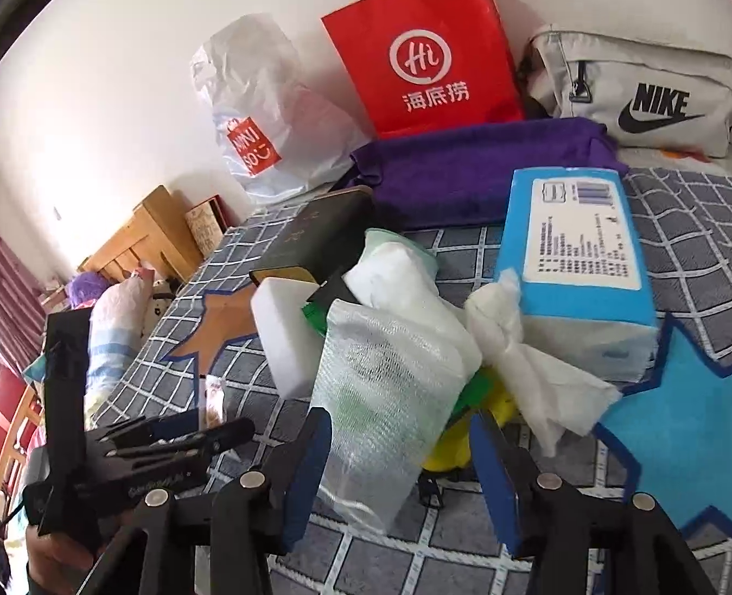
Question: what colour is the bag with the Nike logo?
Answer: It's a light grey or beige with black lettering.

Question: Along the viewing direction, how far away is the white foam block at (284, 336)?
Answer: 19.9 cm, roughly.

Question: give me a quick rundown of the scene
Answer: A gripper is over a bed with a dark checked cover, facing a pile that includes a white mesh pouch and crumpled white tissue. Shopping bags, a purple cloth and a blue and white box sit behind and beside the pile. Another gripper is visible on the left, with a wooden bed frame in the background.

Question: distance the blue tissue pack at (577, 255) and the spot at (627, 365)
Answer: About 6.6 cm, straight-line.

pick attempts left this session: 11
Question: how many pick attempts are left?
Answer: There are 11 pick attempts left.

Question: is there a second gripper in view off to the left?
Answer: Yes, on the left side.

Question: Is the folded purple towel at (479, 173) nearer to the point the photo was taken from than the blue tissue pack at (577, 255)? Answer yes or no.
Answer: No

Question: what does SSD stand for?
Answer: Solid-state drive.

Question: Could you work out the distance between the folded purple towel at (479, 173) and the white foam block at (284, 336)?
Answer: Around 30.3 cm.

